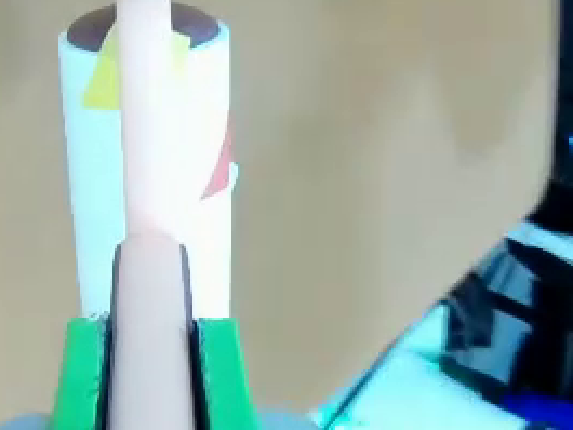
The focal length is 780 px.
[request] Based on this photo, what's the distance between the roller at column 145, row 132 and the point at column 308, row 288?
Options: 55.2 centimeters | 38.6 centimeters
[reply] 38.6 centimeters
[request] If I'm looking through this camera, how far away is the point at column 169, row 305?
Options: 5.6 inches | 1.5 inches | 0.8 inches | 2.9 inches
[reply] 5.6 inches
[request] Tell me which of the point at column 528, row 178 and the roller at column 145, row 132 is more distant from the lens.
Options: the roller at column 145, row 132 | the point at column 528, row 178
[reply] the point at column 528, row 178
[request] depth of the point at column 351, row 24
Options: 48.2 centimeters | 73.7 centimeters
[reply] 48.2 centimeters
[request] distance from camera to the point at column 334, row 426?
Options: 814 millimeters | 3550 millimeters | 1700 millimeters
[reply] 814 millimeters
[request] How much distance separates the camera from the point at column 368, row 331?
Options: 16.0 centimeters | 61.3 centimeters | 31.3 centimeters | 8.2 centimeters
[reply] 61.3 centimeters
